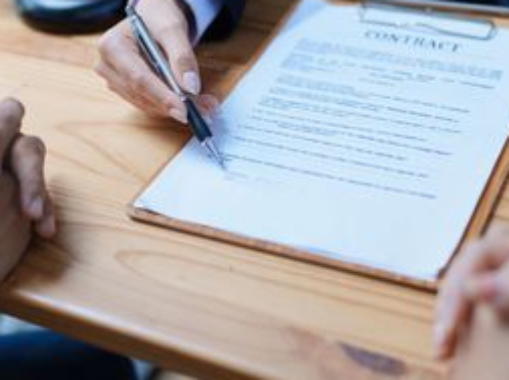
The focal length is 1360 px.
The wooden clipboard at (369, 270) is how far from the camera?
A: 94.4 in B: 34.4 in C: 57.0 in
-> B: 34.4 in
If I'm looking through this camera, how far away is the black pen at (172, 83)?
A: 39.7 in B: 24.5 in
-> A: 39.7 in
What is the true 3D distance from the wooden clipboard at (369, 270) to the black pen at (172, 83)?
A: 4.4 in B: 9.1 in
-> B: 9.1 in
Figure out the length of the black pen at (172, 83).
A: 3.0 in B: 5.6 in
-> B: 5.6 in
